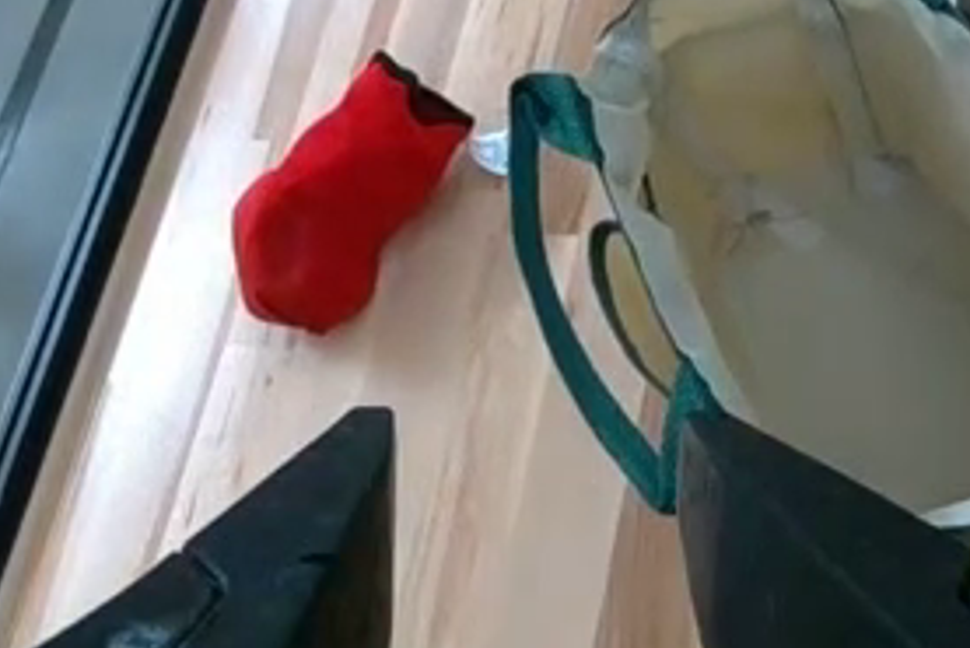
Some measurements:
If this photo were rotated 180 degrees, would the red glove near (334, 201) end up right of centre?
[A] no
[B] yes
B
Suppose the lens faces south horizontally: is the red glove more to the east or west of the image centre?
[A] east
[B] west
A
